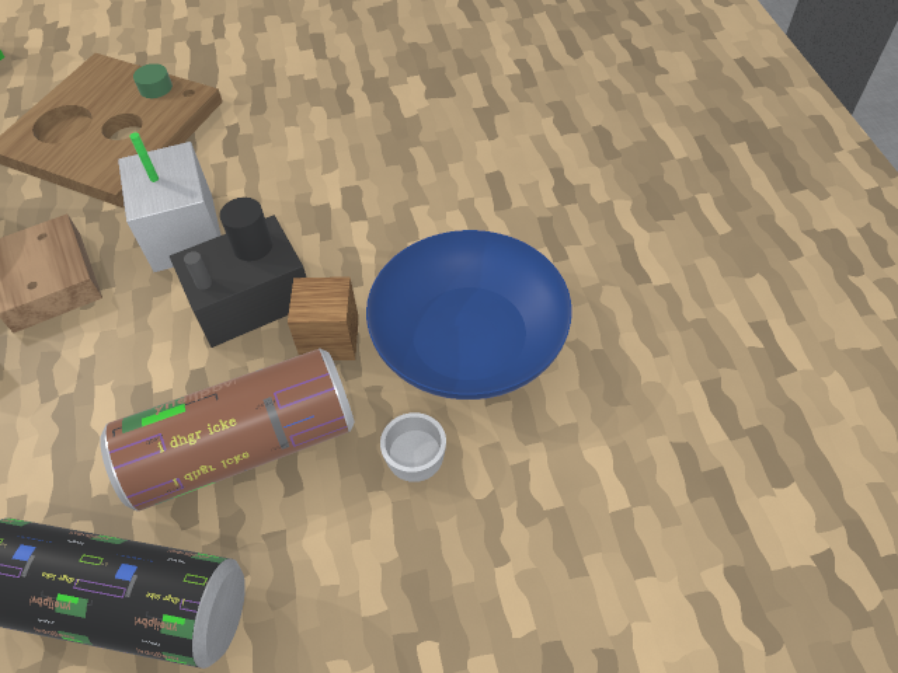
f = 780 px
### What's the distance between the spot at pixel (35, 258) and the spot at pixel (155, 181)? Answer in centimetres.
10.0

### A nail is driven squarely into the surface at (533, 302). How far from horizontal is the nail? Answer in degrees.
58

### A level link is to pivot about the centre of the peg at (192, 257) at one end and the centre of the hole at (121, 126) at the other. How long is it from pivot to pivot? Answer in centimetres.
21.7

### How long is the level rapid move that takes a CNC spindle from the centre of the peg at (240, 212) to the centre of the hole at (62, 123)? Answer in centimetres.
24.6

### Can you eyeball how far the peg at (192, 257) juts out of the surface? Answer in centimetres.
2.5

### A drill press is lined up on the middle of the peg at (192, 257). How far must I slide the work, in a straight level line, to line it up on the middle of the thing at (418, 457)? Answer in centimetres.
17.1

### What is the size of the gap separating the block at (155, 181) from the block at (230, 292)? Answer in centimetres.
2.2

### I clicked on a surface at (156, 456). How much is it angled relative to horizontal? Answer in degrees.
34

